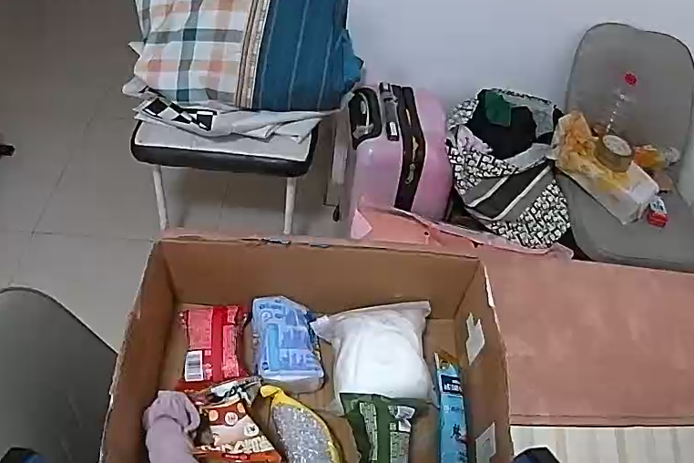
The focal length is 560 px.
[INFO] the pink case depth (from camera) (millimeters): 1224
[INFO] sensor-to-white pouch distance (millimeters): 553
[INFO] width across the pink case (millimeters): 215
